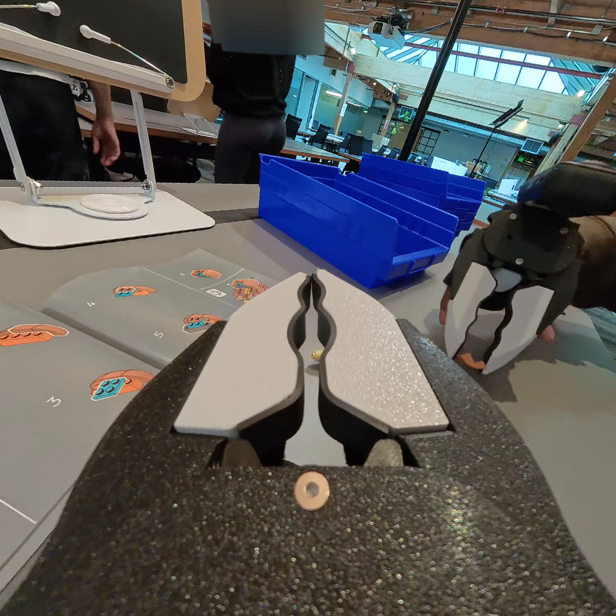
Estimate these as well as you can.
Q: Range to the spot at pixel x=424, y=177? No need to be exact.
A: 67 cm
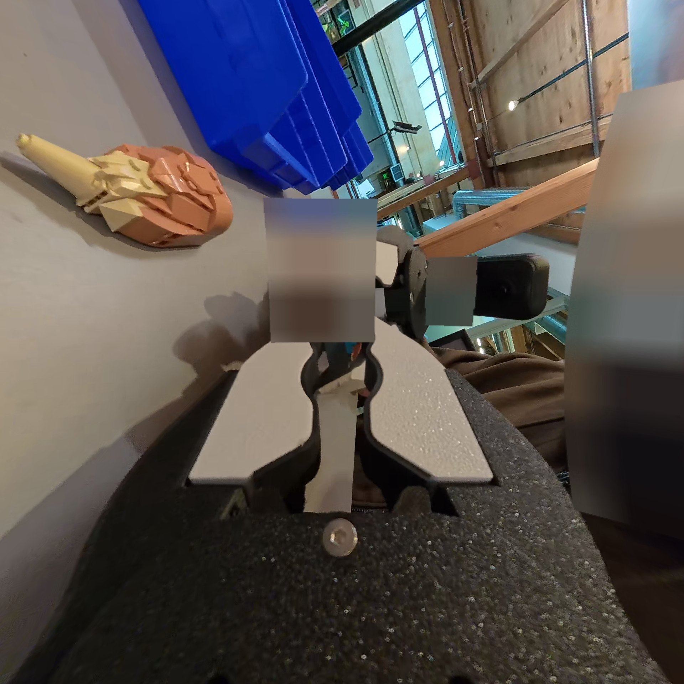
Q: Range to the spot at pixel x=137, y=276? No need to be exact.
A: 14 cm
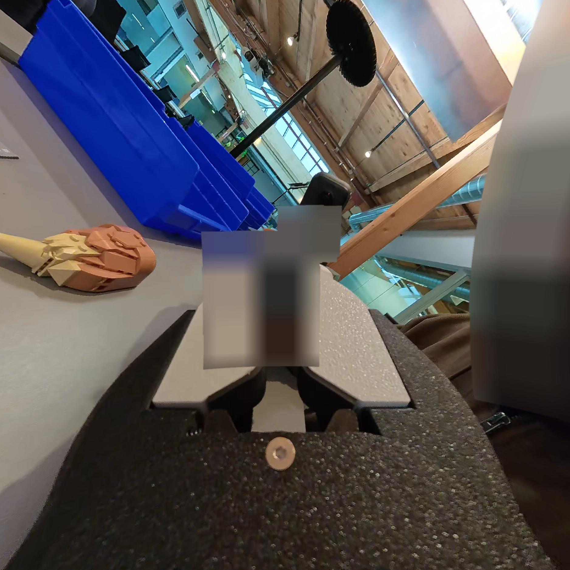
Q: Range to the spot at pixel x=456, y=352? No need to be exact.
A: 32 cm
